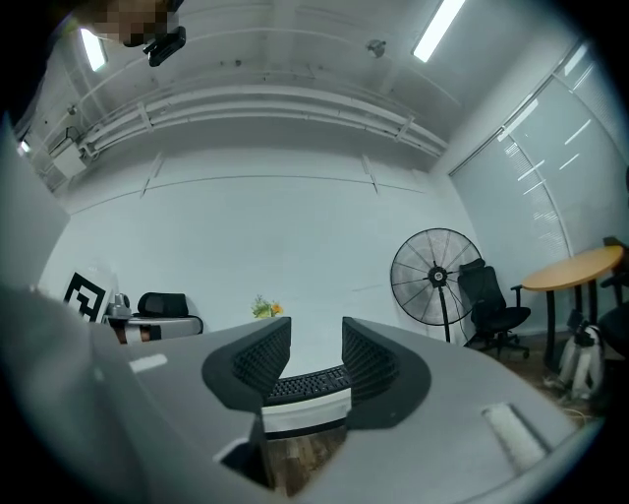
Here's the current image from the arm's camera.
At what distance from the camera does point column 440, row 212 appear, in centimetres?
170.3 centimetres
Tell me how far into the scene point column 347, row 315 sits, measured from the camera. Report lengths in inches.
40.2 inches
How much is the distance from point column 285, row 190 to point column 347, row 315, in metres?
1.154 metres
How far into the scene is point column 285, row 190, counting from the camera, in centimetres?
126.6 centimetres
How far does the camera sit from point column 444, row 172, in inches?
66.3 inches
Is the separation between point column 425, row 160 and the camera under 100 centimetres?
Nope
